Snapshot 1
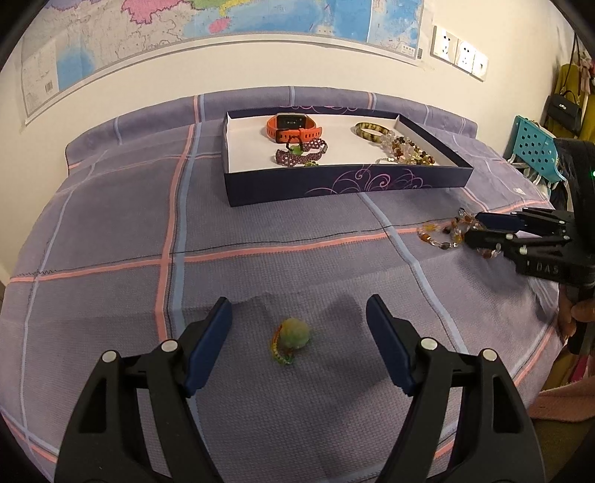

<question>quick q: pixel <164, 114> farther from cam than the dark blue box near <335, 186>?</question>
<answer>yes</answer>
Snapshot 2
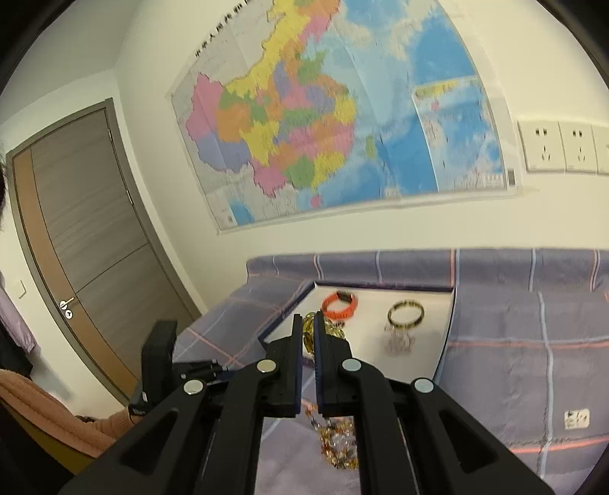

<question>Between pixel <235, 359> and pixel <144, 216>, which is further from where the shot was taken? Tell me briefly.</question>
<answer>I'd go with pixel <144, 216>.</answer>
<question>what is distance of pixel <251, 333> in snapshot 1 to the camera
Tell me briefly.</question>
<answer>I'd estimate 4.4 inches.</answer>
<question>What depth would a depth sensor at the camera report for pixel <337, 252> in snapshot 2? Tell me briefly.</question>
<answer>Roughly 22.4 inches.</answer>
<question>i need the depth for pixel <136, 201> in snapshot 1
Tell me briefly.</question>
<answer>It's about 6.9 inches away.</answer>
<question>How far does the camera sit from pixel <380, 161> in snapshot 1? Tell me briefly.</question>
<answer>Maybe 10.0 inches.</answer>
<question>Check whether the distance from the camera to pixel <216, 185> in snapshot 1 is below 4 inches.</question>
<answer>no</answer>
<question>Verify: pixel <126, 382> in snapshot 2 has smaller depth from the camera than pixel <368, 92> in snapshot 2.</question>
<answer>no</answer>
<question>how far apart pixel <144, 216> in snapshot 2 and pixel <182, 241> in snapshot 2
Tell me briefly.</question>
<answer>Close to 14.9 inches.</answer>
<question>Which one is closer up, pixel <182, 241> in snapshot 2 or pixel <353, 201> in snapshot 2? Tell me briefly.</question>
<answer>Pixel <353, 201> in snapshot 2 is the nearer one.</answer>
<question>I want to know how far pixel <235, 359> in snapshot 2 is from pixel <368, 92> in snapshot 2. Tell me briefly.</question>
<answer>About 21.7 inches, straight-line.</answer>
